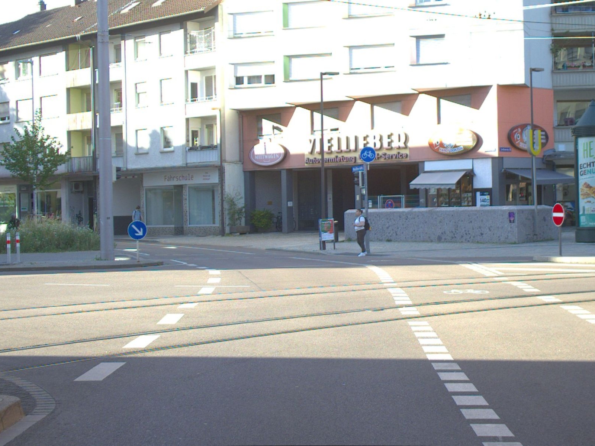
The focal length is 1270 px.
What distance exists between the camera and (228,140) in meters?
74.1

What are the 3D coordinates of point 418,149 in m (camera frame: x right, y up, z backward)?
(6.03, 3.63, -63.20)

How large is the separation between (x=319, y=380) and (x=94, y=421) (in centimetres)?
272

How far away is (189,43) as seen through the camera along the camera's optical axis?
74.4 metres

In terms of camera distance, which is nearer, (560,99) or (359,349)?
(359,349)

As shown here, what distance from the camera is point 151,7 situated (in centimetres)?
7927

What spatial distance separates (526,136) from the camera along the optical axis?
59.7 m

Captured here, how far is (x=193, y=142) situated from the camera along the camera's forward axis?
7443 cm

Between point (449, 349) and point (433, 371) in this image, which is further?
point (449, 349)

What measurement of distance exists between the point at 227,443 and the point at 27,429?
4.86 feet

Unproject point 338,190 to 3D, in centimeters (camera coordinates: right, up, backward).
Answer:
(233, 184, -7215)

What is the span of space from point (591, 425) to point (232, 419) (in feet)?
8.50

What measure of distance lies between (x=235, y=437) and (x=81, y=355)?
531 centimetres

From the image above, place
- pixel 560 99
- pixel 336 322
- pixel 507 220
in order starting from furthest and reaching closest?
pixel 560 99 → pixel 507 220 → pixel 336 322

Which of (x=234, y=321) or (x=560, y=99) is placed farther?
(x=560, y=99)

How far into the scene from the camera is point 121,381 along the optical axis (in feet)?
37.0

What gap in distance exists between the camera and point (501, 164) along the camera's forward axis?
59561 mm

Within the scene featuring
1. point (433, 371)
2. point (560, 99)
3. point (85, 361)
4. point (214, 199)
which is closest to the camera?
point (433, 371)

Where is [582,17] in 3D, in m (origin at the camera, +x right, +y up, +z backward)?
(13.89, 9.94, -61.82)

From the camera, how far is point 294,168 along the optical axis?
7452cm

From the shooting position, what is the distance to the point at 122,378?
1156 centimetres

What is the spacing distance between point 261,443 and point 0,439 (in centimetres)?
174

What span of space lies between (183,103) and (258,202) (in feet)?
26.6
